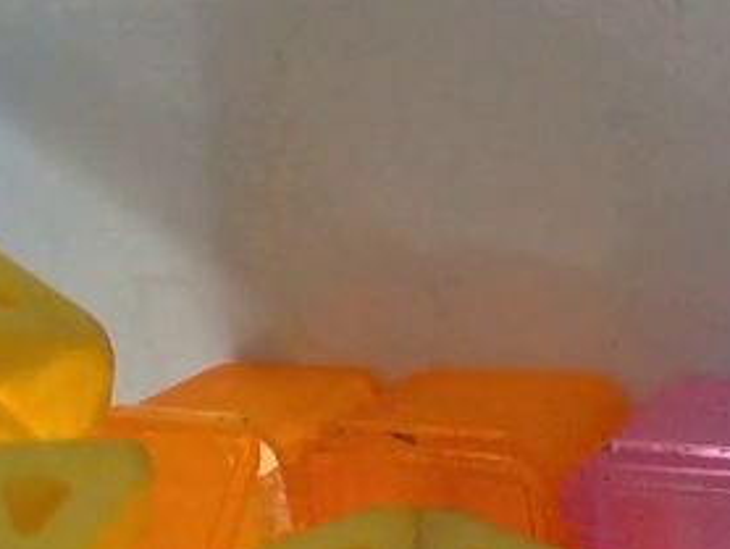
### Which object lies further away from the lens, point (161,235) or point (607,87)?
The farther one is point (161,235).

### How far does point (56,156) lie from the point of view of this shot?
Estimated at 14cm.

### Give me the direct distance from point (56,156) to point (161,235).
It comes to 2cm.

### Let me know the depth of point (245,109).
Estimated at 12cm.

### Depth to point (610,237), please.
About 10cm from the camera.

### how far away is point (363,526) from the camera in this shot
It's 9cm away.

### Depth estimate for point (127,174), please.
Somewhere near 13cm.

